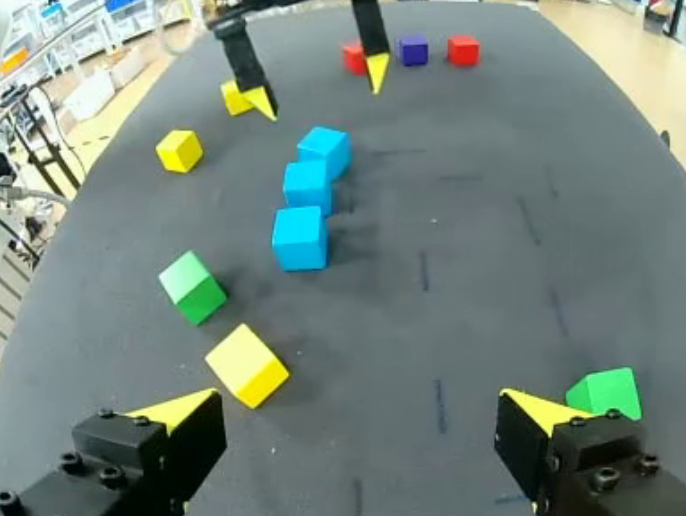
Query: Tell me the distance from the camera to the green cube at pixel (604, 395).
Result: 14.6 cm
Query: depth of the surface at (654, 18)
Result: 234.4 cm
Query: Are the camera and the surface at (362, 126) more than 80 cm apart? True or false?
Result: False
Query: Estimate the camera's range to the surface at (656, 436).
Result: 14.7 cm
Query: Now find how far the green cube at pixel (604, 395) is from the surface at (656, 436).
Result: 6.6 cm
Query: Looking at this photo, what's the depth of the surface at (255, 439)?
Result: 19.1 cm
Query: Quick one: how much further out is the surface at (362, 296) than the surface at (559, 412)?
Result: 16.0 cm
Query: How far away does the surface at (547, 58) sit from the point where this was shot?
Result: 41.4 cm
